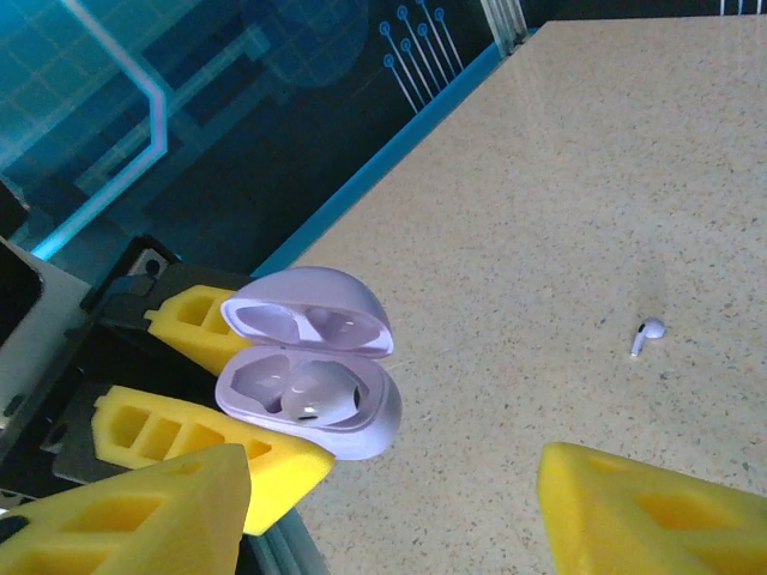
From the camera's view, which way would the small white earbud at column 653, row 328 have to be slid to move it away from the gripper, left or right?

Right

If the image were mirrored left to right before planning, on which side, left or right, would the small white earbud at column 653, row 328 appear?

Left

